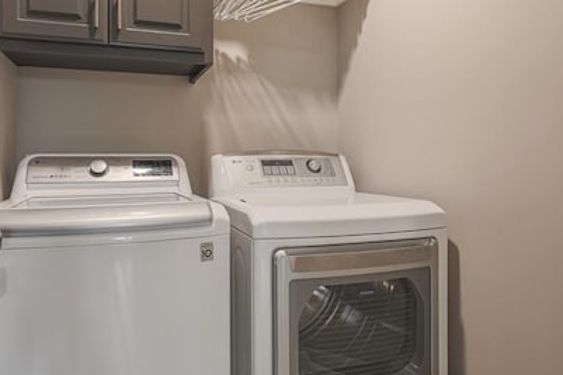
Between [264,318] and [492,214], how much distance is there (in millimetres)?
804

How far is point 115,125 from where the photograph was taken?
178 cm

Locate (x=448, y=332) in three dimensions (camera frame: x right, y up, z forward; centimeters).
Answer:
(59, -52, 156)

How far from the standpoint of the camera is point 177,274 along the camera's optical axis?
3.56 ft

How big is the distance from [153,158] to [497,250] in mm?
1282

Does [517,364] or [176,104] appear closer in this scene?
[517,364]

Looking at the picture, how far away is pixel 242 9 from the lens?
184 cm

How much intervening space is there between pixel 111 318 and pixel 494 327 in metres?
1.18

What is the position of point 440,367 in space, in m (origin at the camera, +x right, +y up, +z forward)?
(0.51, -0.59, 1.42)

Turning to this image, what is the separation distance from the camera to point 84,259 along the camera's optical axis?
0.98 metres

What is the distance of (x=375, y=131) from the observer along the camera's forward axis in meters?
1.92

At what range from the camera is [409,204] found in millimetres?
1408

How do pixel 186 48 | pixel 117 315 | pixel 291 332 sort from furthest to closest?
pixel 186 48 > pixel 291 332 > pixel 117 315

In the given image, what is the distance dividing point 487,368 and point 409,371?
0.25 metres

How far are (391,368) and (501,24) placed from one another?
115cm

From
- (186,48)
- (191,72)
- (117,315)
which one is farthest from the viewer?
(191,72)

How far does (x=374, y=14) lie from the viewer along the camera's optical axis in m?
1.89

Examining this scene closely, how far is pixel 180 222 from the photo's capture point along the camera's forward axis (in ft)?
3.55

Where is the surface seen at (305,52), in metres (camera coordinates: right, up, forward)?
(0.12, 0.74, 2.16)

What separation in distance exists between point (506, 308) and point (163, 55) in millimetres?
1439

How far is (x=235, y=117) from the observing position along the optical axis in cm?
202

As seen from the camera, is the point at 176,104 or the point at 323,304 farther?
the point at 176,104
